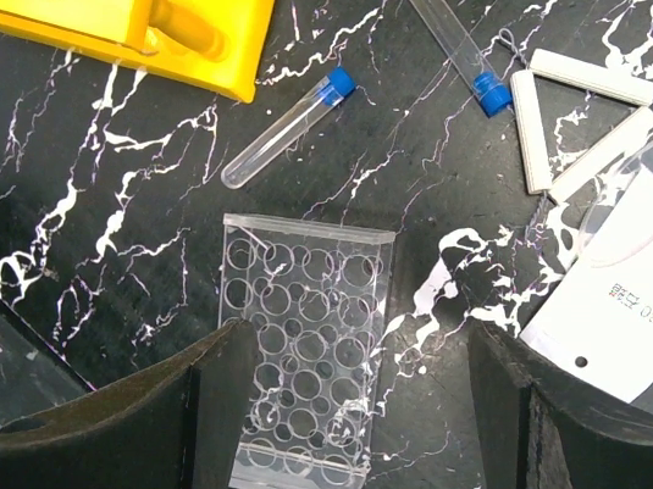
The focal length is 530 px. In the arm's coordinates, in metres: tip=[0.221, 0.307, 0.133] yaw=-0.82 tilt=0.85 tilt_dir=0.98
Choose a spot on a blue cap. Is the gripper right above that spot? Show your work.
Blue cap: at (491, 92)
Spot straight below the gripper: (426, 291)
Gap right in the image ≈ 0.032 m
Gap up in the image ≈ 0.091 m
Image right, in the arm's axes = (cos(yaw), sin(yaw)) = (cos(-0.82), sin(-0.82)) = (0.682, -0.731)
Image up, in the arm's axes = (-sin(yaw), cos(yaw)) = (0.731, 0.682)
Move = gap right × image right + gap up × image up = 0.032 × (0.682, -0.731) + 0.091 × (0.731, 0.682) = (0.088, 0.039) m
New position = tip + move = (0.221, 0.307) + (0.088, 0.039) = (0.309, 0.346) m
Length of the move = √(0.088² + 0.039²) = 0.096 m
Lined up (within 0.02 m)? 0.096 ≥ 0.02, so no
